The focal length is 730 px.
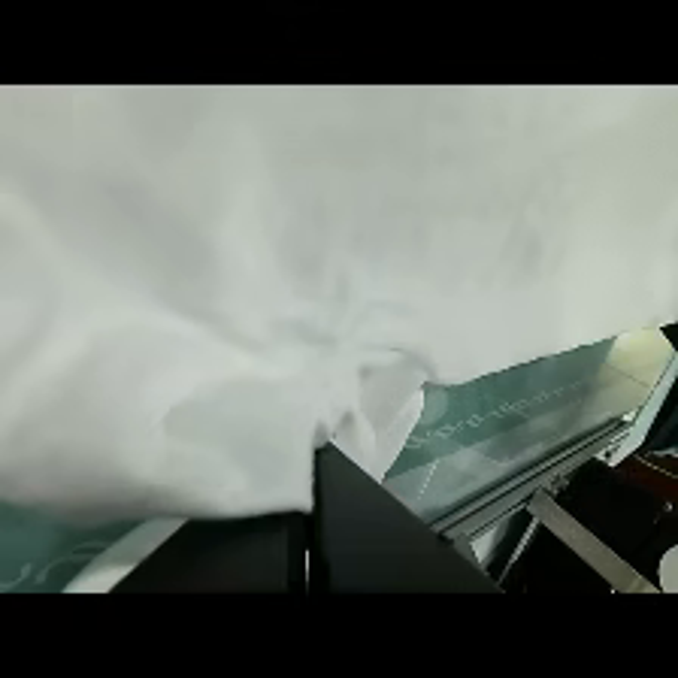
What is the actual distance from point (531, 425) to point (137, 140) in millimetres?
393

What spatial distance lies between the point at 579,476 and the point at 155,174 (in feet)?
1.84

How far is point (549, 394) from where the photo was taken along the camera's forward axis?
48.6 cm

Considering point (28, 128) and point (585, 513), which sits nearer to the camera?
point (28, 128)

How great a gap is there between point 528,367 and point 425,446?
0.10 metres

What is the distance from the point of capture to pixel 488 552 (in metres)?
0.56

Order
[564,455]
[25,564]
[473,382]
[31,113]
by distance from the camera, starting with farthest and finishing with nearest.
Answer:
[564,455] → [473,382] → [25,564] → [31,113]

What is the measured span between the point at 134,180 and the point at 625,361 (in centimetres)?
55.1

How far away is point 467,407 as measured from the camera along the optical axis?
37.6cm

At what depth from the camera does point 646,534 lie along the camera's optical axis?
1.825ft

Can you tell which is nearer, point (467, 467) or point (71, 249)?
point (71, 249)

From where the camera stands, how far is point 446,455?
38.3cm

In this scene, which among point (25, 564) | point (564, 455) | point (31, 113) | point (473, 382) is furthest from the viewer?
point (564, 455)

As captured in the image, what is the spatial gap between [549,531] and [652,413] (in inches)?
13.33

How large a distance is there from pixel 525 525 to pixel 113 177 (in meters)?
0.52

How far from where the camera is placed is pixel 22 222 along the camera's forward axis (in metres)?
0.13

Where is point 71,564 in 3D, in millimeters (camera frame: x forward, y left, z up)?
(193, 65, -57)

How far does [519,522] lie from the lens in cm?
57.5

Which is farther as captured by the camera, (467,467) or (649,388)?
(649,388)

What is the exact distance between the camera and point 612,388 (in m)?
0.62

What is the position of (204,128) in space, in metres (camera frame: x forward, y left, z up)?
(0.155, 0.024, 0.047)

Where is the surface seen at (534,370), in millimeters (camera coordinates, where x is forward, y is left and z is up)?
(432, -130, -12)

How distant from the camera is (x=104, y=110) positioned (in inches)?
5.38
